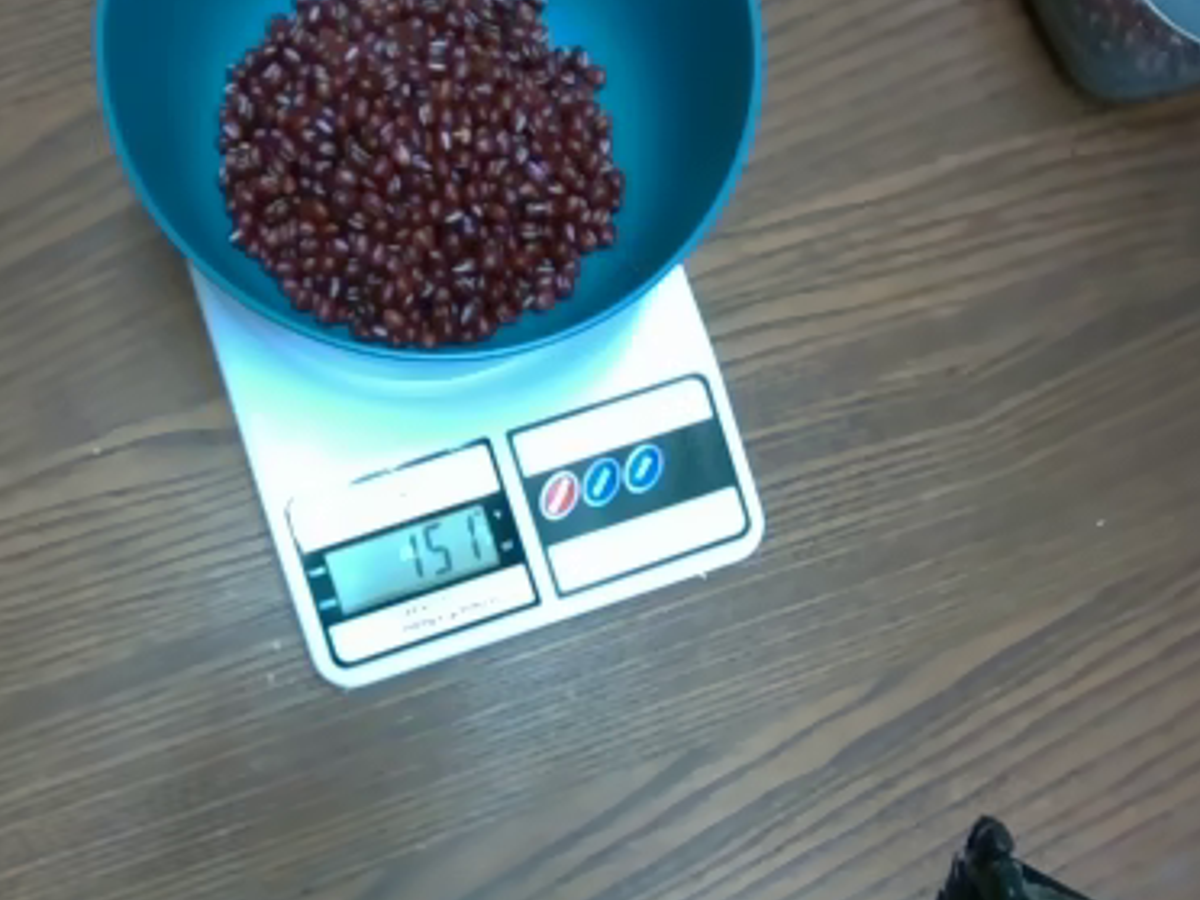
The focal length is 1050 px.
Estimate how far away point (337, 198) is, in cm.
30.2
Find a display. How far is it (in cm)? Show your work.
Pixel: (433, 550)
Opposite edges: (333, 584), (493, 534)
Size in the image = √((493 - 333)² + (584 - 534)²) = 168 px
True size ≈ 5.3 cm
Depth = focal length × true size / size in the image = 1050 × 5.3 / 168 = 33.1 cm
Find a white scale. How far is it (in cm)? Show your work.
Pixel: (504, 491)
Opposite edges: (260, 486), (710, 347)
Size in the image = √((710 - 260)² + (486 - 347)²) = 471 px
True size ≈ 15.2 cm
Depth = focal length × true size / size in the image = 1050 × 15.2 / 471 = 33.9 cm
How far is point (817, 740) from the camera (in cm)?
35.2
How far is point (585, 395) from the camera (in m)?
0.34
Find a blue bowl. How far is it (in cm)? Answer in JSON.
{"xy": [656, 8], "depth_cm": 30.7}
